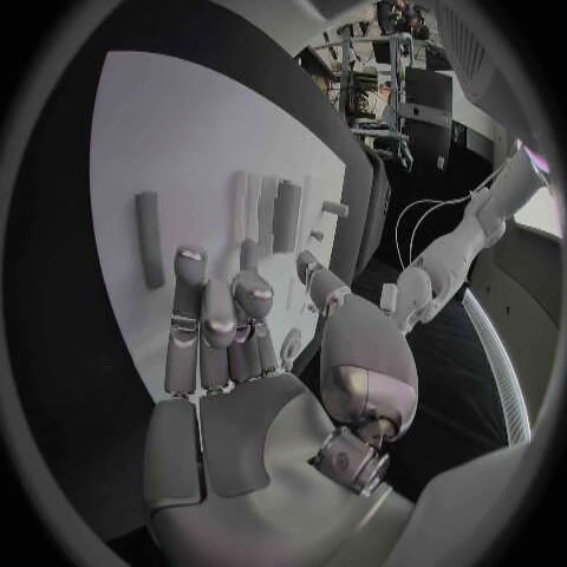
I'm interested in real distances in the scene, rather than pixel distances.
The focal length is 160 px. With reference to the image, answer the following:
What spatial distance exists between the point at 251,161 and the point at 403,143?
1.040 metres

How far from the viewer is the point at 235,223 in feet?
0.440

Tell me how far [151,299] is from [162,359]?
1.94 inches

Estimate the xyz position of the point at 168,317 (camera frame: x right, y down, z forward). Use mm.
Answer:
(-90, 23, 109)

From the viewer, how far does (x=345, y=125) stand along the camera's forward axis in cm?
23.7

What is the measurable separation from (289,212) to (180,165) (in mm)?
100

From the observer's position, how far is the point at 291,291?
0.807ft

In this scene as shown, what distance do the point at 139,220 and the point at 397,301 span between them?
1.389ft

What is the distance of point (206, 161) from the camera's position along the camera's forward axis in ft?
0.315

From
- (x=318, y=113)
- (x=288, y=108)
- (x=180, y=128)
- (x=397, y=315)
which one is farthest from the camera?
(x=397, y=315)

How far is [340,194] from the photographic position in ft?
0.964

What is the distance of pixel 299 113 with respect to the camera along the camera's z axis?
14.8 cm

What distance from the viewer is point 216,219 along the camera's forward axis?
0.391ft

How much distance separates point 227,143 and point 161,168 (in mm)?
53

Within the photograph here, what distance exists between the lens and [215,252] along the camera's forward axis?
0.420 ft

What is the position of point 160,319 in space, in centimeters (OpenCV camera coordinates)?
(-9.5, 2.4, 10.4)

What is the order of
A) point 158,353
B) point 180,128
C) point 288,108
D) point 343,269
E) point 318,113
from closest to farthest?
1. point 180,128
2. point 158,353
3. point 288,108
4. point 318,113
5. point 343,269

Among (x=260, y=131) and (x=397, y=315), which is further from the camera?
(x=397, y=315)

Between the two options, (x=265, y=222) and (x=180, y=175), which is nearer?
(x=180, y=175)

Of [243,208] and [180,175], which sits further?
[243,208]

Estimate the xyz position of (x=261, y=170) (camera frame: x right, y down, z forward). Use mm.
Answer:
(-16, -84, 135)

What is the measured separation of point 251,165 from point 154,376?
17.7 centimetres

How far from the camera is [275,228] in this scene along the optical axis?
0.155 metres
